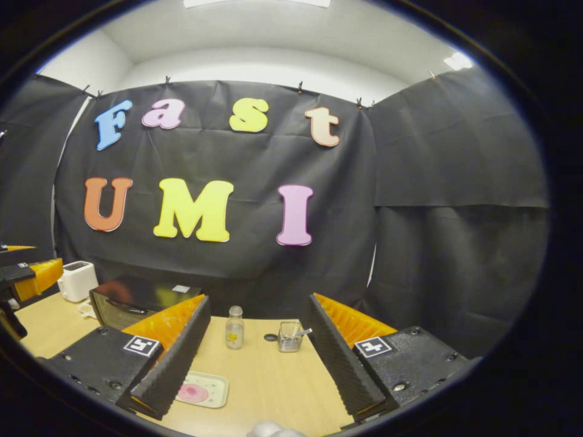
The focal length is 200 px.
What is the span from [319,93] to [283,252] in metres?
1.083

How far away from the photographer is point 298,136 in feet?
2.887

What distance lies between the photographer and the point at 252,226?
79.9cm

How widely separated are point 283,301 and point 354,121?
3.811 feet

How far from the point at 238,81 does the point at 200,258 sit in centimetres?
112.5

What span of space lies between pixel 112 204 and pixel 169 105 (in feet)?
2.144

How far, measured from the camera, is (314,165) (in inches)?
35.02

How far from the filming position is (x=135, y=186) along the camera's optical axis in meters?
0.628

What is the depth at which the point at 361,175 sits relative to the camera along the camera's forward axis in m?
0.940

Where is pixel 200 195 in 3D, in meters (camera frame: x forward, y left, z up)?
(0.762, 0.389, 0.115)

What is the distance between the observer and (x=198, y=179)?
2.512 ft

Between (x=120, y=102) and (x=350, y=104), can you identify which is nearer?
(x=120, y=102)

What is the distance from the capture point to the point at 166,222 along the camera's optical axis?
695 millimetres

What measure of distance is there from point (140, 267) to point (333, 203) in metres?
0.927

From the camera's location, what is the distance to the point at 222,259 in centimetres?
75.7

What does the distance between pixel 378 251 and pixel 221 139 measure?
0.966 metres

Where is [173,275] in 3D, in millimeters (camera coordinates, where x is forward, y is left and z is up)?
(690, 498, -285)

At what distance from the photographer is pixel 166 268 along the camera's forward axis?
0.676 meters

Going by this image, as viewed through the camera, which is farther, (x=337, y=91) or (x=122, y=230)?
(x=337, y=91)

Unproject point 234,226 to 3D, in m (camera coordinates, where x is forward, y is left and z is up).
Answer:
(0.783, 0.239, -0.036)
